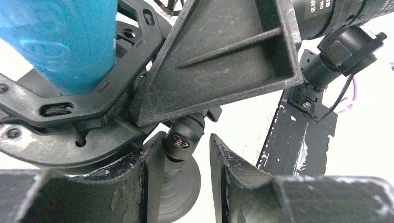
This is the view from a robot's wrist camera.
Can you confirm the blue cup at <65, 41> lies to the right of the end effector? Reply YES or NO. NO.
